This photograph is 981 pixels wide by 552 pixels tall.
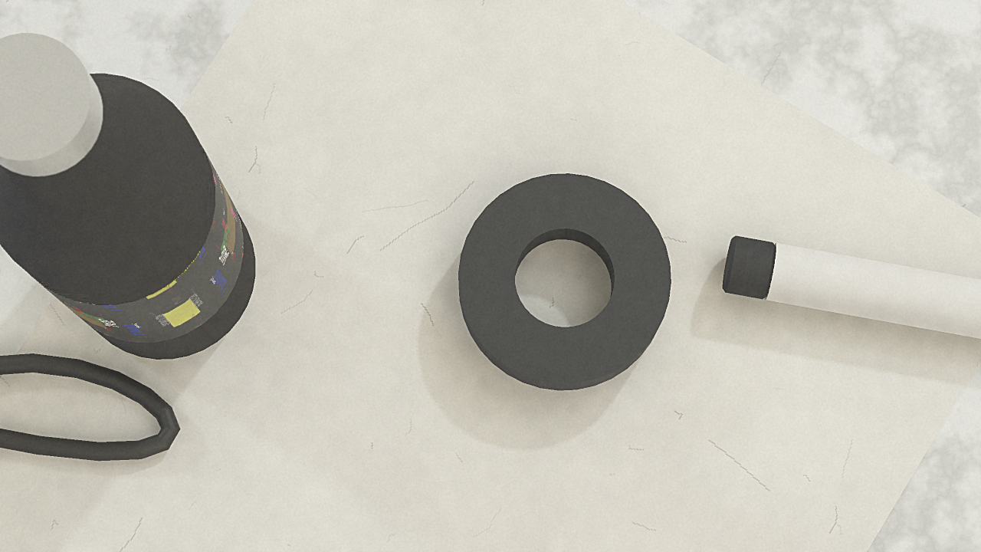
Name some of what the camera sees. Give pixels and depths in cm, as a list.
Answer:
- bottle (116,205): 57.5 cm

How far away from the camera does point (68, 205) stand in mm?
564

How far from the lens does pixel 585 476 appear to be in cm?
73.5

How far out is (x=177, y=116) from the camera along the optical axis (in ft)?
1.994

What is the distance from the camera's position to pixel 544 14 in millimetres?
761

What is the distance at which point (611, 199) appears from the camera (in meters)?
0.731

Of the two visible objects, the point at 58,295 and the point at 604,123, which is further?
the point at 604,123

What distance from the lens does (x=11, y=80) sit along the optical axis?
51.9cm

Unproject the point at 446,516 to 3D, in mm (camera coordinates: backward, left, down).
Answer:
(-733, 14, 78)

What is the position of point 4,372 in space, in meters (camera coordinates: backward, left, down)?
(-0.736, 0.158, 0.031)

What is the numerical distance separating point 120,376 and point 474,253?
4.77 inches

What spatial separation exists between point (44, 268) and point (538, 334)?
18.4cm

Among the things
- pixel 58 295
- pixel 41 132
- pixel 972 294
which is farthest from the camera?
pixel 972 294

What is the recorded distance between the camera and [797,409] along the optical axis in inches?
29.10

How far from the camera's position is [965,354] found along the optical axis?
0.742 meters

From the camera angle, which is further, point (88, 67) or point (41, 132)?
point (88, 67)

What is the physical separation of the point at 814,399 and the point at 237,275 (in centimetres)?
19.2

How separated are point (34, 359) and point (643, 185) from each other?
20.7 cm
